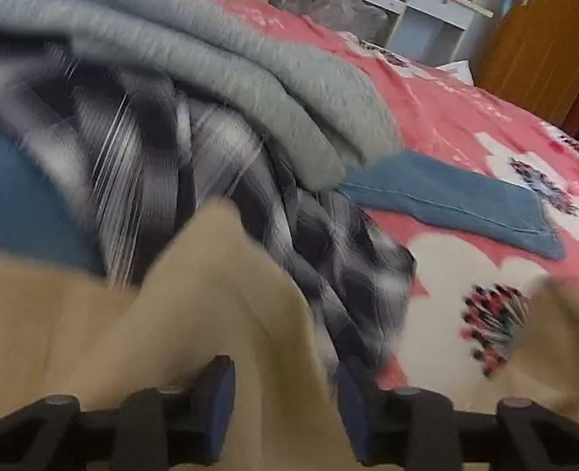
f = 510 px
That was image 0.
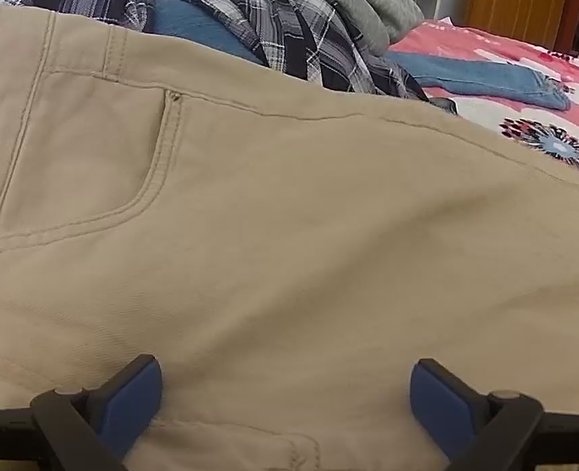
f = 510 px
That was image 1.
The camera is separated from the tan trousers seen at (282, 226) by 19.4 centimeters.
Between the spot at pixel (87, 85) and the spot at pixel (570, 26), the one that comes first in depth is the spot at pixel (87, 85).
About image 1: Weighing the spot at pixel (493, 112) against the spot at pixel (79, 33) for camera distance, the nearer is the spot at pixel (79, 33).
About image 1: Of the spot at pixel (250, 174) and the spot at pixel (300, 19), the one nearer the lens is the spot at pixel (250, 174).
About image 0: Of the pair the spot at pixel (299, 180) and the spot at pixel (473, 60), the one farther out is the spot at pixel (473, 60).
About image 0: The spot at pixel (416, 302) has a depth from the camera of 37.1 centimeters.
